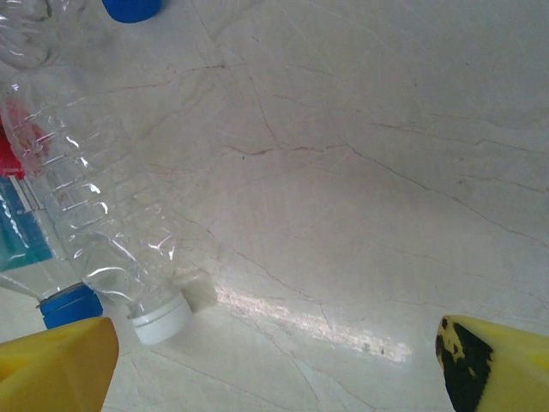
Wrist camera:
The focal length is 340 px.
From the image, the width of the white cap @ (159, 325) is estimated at 0.7 in.
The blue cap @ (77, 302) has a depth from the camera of 7.8 in.
